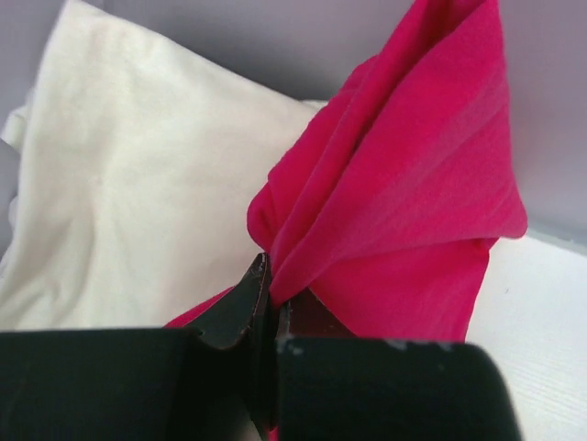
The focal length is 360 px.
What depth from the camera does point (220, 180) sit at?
0.191 metres

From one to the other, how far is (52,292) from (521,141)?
11.13 inches

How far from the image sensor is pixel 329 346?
0.032m

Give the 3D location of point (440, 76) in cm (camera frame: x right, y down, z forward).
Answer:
(5.6, -5.5, 13.4)

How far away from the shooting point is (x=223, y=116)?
0.186 metres

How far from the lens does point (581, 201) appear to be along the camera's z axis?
258 millimetres

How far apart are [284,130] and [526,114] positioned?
0.126 m

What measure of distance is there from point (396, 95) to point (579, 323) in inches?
11.95

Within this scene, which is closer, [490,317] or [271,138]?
[271,138]

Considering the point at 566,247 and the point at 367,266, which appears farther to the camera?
the point at 566,247

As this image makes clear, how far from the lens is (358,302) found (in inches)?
6.96

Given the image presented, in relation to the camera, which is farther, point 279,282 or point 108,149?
point 108,149

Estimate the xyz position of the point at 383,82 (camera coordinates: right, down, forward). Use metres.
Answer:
(0.032, -0.050, 0.125)

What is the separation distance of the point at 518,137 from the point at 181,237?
0.661 ft

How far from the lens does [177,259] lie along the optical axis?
19.8 cm

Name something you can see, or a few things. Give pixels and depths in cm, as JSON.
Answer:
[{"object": "cream t-shirt", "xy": [138, 183], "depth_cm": 19.0}]

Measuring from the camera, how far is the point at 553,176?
23.6 cm

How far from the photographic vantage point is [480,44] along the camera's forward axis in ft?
0.437
